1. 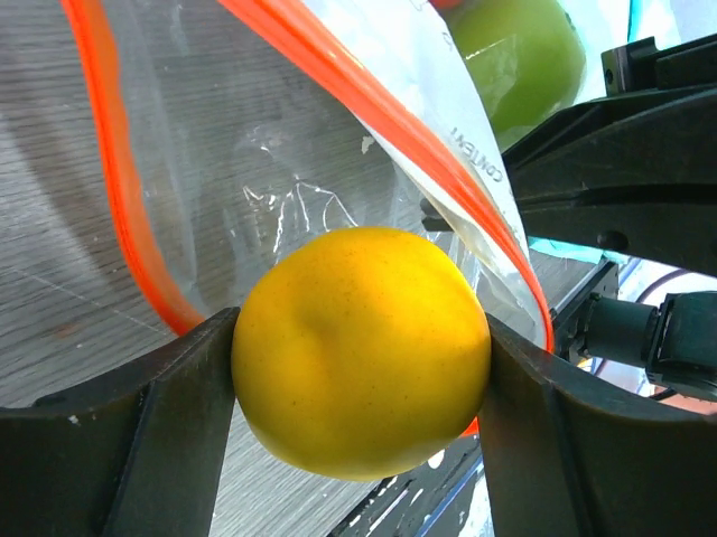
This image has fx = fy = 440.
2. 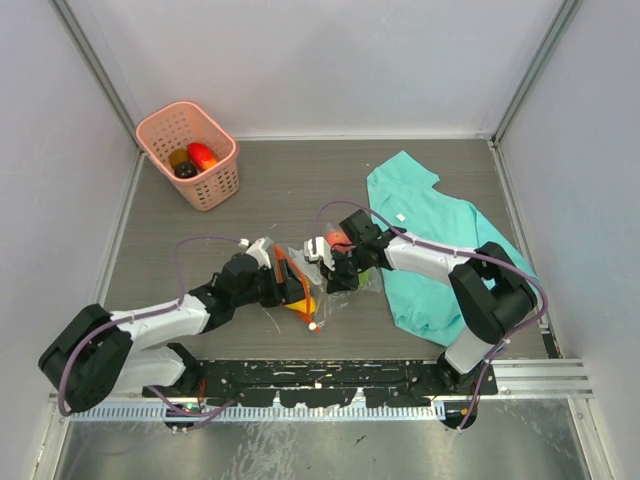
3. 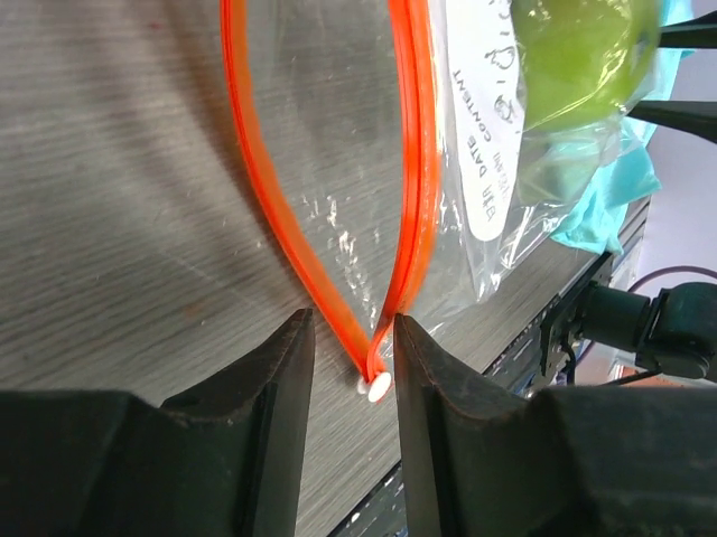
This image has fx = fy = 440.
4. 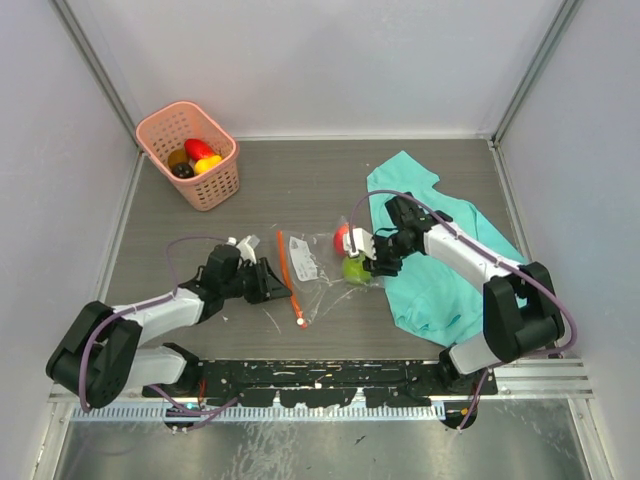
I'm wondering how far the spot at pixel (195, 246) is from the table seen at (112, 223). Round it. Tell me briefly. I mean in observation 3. roughly 1 in
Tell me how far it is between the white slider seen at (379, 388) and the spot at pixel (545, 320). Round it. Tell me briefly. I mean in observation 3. Roughly 11 in in a straight line.
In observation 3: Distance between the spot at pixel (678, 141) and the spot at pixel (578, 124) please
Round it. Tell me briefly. Best guess: 21 in.
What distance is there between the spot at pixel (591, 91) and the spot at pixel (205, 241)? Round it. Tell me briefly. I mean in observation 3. roughly 8 in
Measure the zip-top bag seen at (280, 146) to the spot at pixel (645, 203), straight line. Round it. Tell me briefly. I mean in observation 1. Approximately 5 in.
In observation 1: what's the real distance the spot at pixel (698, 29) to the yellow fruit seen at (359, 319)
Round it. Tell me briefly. The distance is about 26 in.
